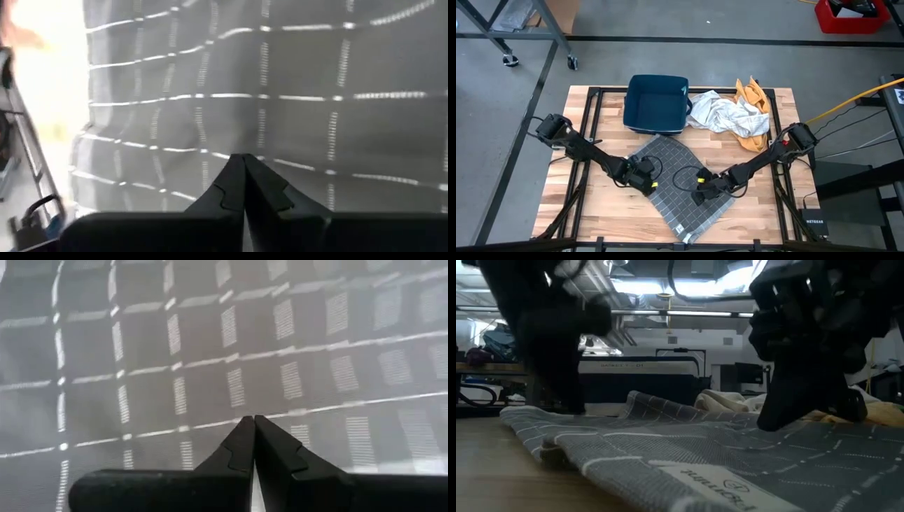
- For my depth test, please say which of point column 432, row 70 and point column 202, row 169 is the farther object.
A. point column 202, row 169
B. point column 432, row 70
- A.
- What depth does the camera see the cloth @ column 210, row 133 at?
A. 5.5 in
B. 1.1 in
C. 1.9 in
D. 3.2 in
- A.
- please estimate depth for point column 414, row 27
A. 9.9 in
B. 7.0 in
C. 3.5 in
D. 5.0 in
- C.
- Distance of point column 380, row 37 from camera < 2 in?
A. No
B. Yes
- A.
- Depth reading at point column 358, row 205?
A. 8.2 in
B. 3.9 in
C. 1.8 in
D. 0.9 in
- B.
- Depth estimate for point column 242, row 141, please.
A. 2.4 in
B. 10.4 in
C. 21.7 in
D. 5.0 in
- D.
